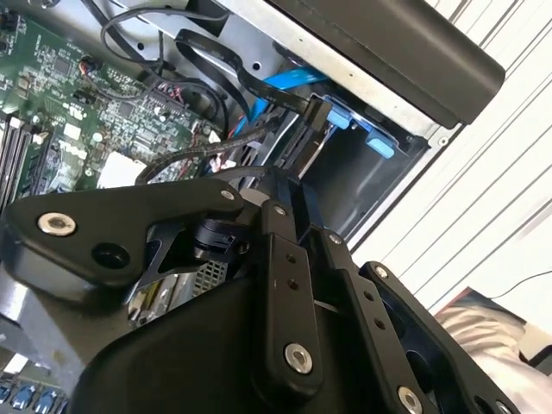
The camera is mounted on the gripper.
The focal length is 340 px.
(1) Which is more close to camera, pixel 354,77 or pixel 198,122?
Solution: pixel 354,77
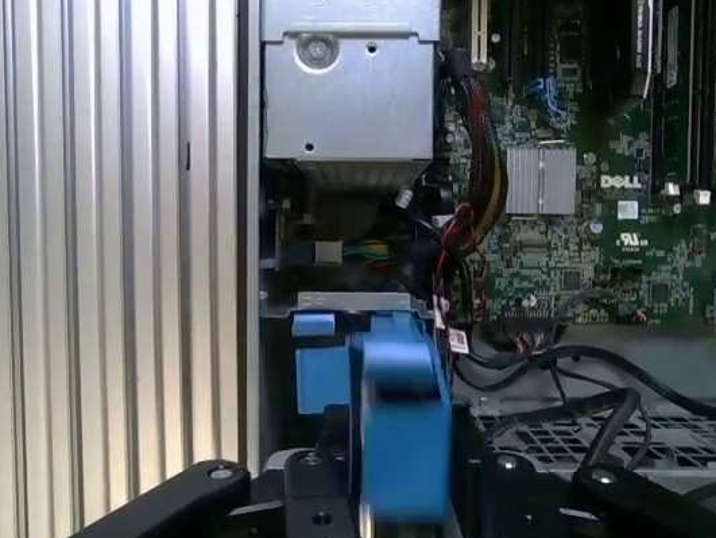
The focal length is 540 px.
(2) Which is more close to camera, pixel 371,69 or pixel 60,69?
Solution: pixel 371,69
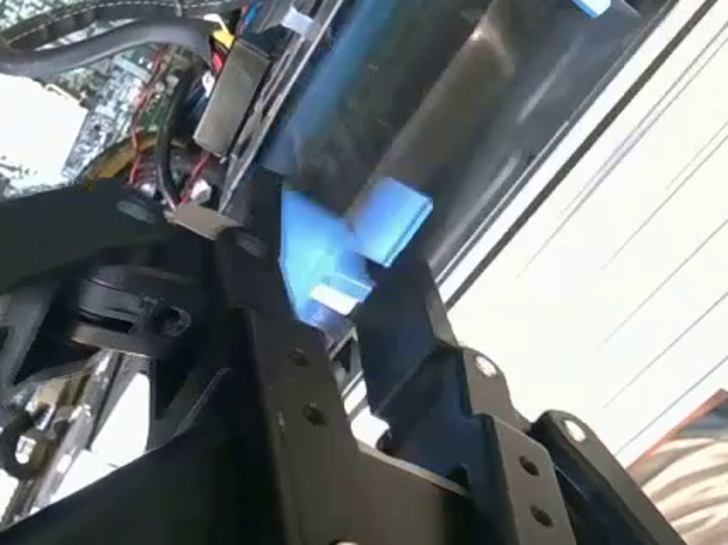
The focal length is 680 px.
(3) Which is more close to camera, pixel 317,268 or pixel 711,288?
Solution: pixel 317,268
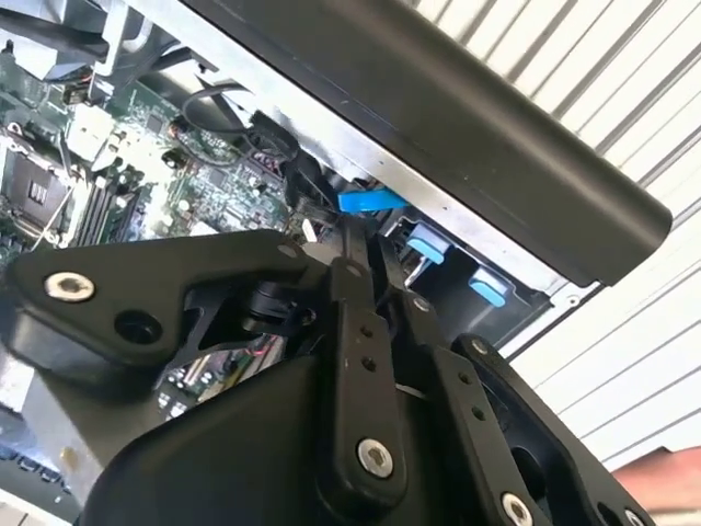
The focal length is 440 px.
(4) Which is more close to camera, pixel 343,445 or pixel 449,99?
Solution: pixel 343,445
